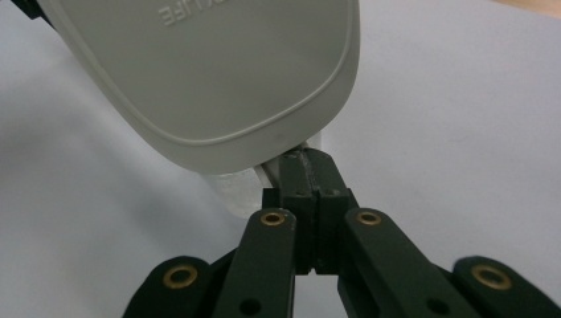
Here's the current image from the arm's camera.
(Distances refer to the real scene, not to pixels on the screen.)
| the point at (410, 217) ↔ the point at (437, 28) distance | 18.6 centimeters. |
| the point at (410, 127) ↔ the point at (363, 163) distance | 4.6 centimeters. |
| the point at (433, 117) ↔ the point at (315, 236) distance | 17.2 centimeters. |
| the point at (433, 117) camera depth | 20.9 centimeters. |
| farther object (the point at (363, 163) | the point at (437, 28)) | The point at (437, 28). |
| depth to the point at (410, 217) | 17.5 centimeters. |
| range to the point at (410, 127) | 20.7 centimeters. |
